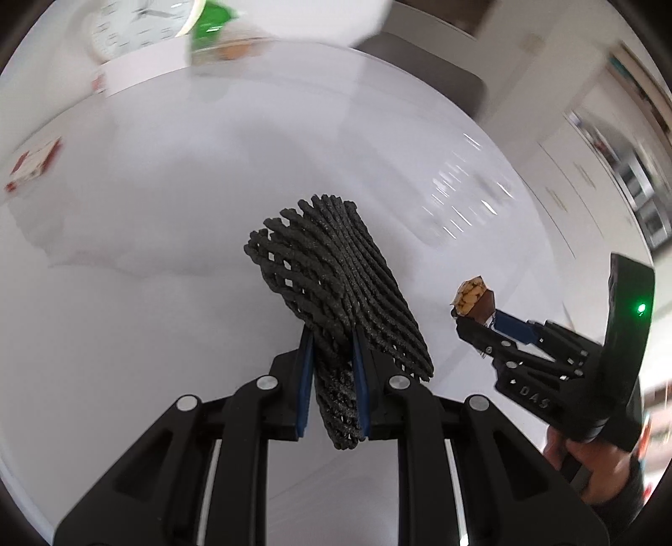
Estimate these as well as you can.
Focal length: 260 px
Depth reading at the white tabletop at (147, 252)? Round it. Spell it out. -> Twenty centimetres
The point at (342, 97) or the point at (408, 324): which one is nearer the camera? -> The point at (408, 324)
What's the z-distance of the point at (190, 339) from the camera? Round it. Spell it out. -> Eighteen centimetres
State how much farther from the camera the point at (353, 130) is than the point at (172, 140). Round it. Spell it out. -> Eight centimetres
